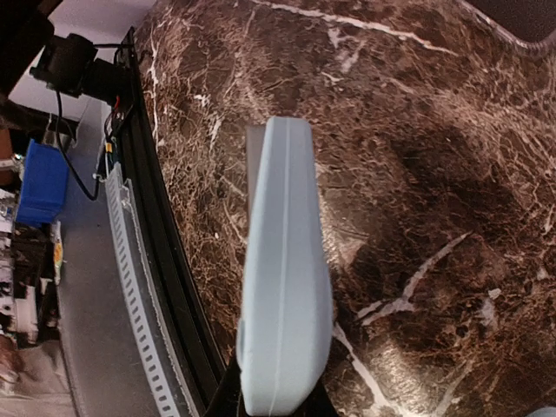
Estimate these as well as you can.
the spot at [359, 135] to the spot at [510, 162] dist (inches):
3.3
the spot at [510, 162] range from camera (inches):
4.2
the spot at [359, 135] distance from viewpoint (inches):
6.3
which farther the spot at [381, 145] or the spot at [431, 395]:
spot at [381, 145]
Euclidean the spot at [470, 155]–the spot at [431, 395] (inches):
4.7
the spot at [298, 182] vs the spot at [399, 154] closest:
spot at [298, 182]
